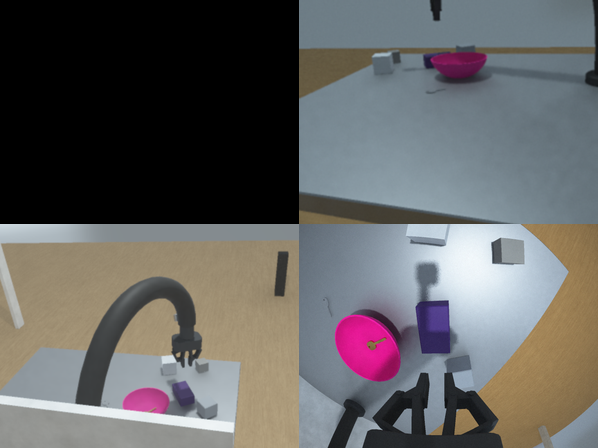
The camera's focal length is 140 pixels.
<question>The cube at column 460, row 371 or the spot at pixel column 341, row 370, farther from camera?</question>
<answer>The spot at pixel column 341, row 370</answer>
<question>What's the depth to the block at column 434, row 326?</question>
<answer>0.215 m</answer>
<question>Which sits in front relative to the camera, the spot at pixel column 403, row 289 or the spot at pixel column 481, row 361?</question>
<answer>The spot at pixel column 403, row 289</answer>
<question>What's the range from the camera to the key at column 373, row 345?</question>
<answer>0.265 m</answer>
